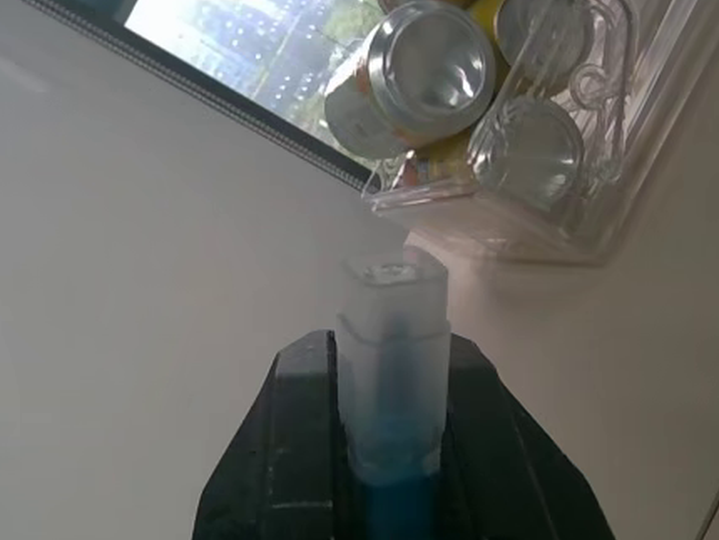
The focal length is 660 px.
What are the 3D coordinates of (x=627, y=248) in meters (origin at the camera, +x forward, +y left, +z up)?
(0.284, -0.111, 0.009)

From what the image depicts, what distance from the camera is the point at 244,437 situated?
6.9 cm

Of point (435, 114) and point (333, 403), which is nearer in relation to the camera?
point (333, 403)

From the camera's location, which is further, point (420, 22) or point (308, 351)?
point (420, 22)

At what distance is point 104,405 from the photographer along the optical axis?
577 millimetres

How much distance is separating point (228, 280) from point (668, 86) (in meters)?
0.40

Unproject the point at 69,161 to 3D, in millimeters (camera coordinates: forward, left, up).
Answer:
(531, 240, 90)

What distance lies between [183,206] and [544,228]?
1.167 feet

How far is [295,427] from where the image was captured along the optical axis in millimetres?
68

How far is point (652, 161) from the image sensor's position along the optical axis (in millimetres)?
293

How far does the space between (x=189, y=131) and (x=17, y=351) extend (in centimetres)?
24.1

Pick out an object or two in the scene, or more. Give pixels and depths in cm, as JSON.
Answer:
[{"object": "pen", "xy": [397, 380], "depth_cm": 6.6}]

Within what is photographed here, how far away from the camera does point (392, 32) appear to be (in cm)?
28.7

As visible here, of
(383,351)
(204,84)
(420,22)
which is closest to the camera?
(383,351)

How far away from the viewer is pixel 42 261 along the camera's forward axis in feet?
1.77

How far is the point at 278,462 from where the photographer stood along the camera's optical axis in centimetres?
6.4

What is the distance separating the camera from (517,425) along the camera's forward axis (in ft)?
0.23

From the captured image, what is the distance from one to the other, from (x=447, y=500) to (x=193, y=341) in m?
0.56
